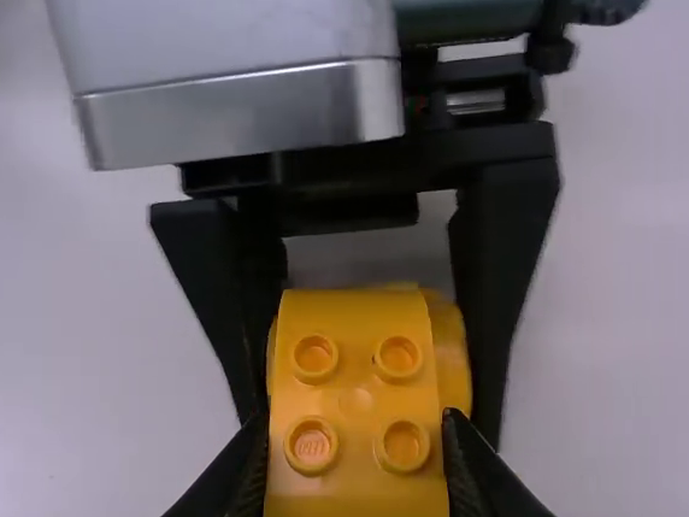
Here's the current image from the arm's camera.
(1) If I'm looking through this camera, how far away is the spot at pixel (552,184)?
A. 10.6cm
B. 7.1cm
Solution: A.
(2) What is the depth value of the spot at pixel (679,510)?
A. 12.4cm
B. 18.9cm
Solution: A.
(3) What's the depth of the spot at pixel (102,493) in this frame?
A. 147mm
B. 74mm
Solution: A.
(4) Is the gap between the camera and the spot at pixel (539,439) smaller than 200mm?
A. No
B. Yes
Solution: B.
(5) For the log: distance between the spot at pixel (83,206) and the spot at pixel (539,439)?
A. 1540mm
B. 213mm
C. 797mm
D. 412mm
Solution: B.
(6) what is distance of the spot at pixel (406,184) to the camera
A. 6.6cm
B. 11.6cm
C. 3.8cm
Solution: B.
